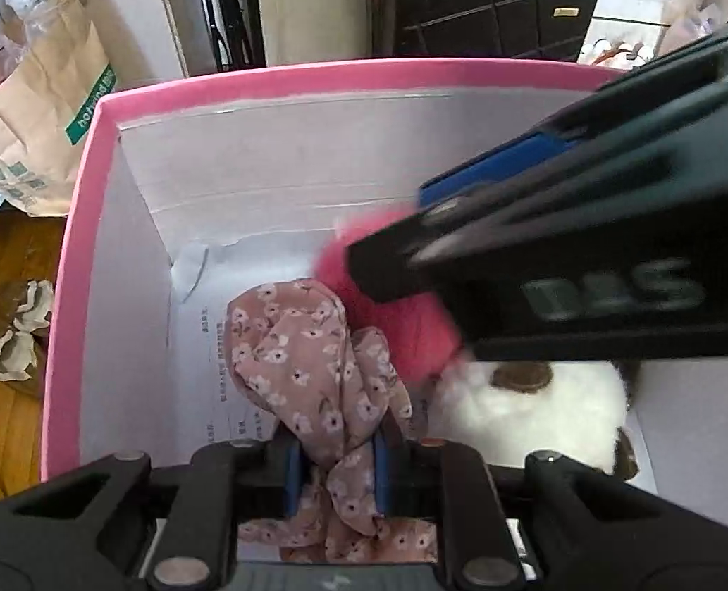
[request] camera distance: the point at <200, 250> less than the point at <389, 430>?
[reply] No.
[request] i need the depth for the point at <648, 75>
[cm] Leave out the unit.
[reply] 10.3
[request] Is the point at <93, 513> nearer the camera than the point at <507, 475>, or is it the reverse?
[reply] point at <93, 513>
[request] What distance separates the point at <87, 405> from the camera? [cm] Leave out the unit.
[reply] 11.3
